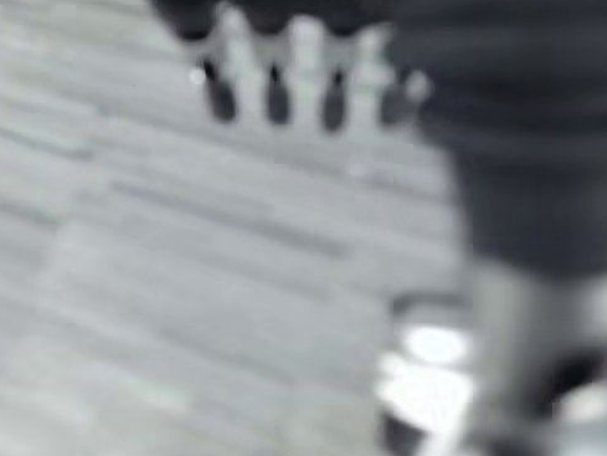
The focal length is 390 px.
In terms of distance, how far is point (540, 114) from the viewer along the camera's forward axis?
0.373 ft

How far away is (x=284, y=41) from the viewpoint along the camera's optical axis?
124 mm

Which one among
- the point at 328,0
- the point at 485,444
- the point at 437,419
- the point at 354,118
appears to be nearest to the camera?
the point at 328,0

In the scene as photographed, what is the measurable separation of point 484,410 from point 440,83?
0.17 m

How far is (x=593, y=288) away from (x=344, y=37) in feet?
0.46

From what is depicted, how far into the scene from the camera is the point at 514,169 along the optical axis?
0.12 m

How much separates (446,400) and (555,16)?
28.4 centimetres

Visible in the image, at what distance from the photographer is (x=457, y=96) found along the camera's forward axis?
0.406 ft

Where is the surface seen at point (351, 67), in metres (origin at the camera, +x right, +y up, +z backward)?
(0.022, 0.072, -0.178)

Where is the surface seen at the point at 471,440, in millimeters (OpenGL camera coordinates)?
(102, -129, -227)

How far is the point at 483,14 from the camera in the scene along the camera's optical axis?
10.3 centimetres

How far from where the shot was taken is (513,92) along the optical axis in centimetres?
11.4

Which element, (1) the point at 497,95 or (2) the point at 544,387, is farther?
(2) the point at 544,387

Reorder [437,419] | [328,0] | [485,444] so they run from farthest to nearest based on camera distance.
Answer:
[437,419] > [485,444] > [328,0]

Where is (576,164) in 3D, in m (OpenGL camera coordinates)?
(0.084, 0.019, -0.116)

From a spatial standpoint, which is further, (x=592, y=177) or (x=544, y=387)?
(x=544, y=387)

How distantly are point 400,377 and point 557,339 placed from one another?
0.18 m

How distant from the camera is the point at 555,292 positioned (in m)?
0.15

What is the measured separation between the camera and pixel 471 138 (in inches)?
4.93

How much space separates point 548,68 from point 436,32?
0.03 meters

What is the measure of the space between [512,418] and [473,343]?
0.05m

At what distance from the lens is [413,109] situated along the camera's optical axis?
0.510ft

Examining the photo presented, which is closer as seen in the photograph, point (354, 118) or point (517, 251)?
point (517, 251)
